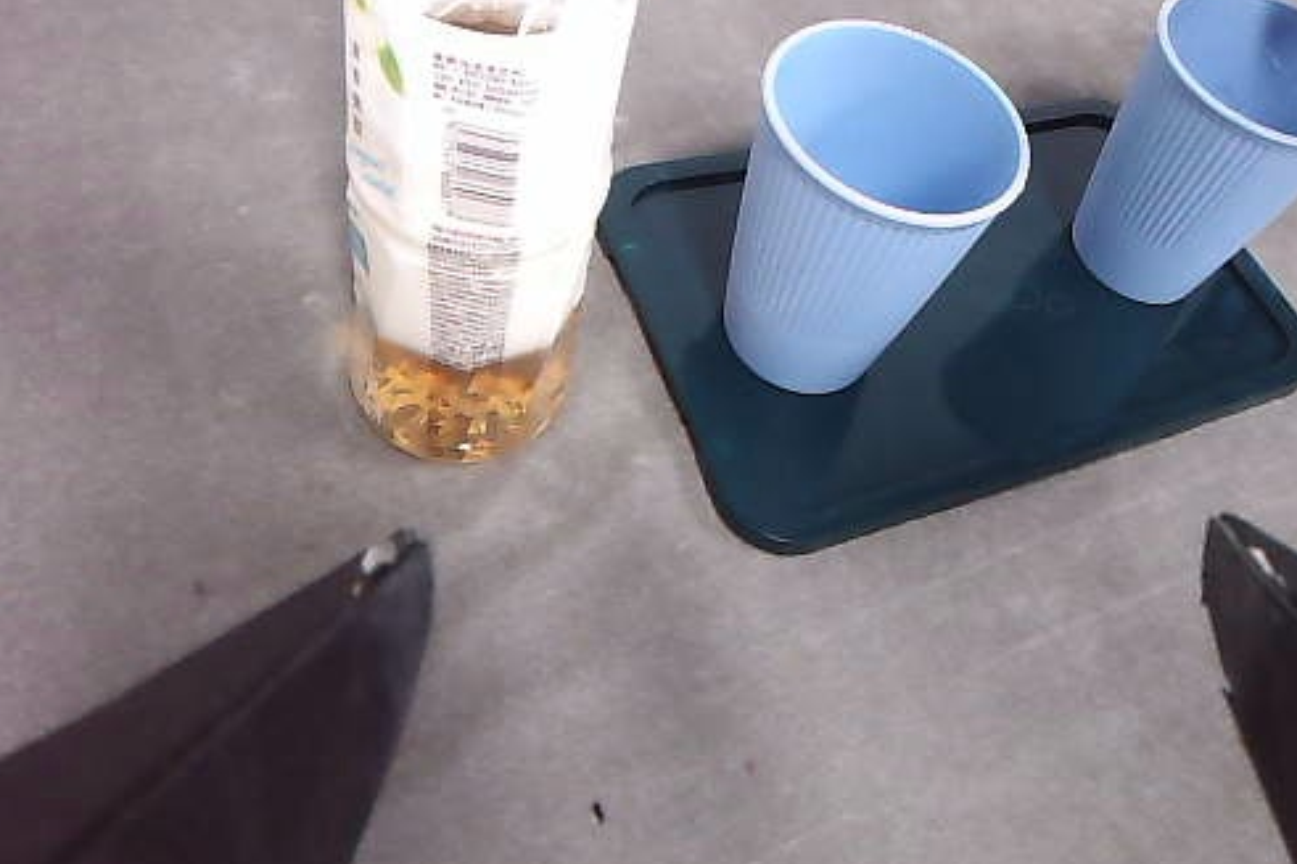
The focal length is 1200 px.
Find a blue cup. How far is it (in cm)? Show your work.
Pixel: (891, 149)
Endpoints: (849, 382), (911, 34)
Size in pixels = sqrt((911 - 849)^2 + (382 - 34)^2) = 353 px
True size ≈ 11.7 cm
Depth = focal length * true size / size in pixels = 1200 * 11.7 / 353 = 39.8 cm
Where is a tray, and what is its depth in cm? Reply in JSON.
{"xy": [1026, 373], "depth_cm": 44.4}
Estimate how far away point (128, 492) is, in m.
0.33
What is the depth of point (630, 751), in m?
0.33
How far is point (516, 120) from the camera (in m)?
0.26
